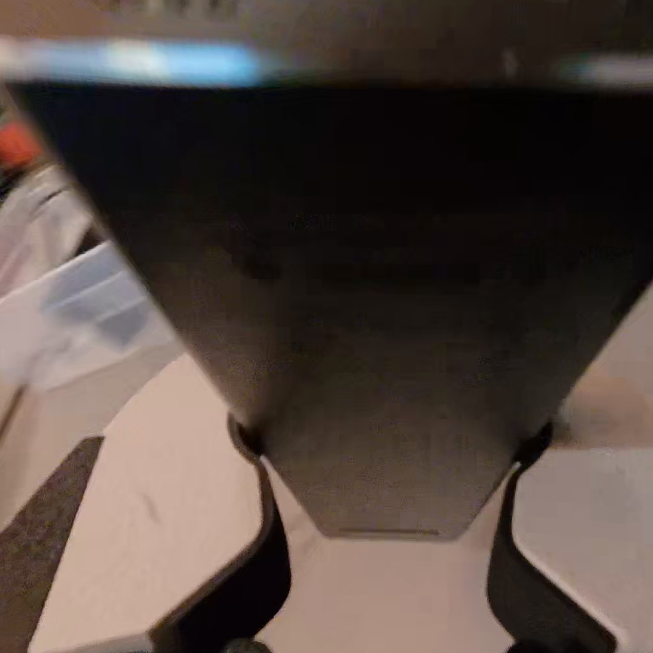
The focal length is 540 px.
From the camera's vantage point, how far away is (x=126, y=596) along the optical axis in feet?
0.217

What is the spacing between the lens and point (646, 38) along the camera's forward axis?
33mm

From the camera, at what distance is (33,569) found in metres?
0.071

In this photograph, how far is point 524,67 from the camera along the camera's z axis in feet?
0.110

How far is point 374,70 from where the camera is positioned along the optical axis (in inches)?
1.38

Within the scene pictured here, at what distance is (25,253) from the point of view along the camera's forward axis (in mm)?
595

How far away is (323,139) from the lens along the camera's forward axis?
0.039 m
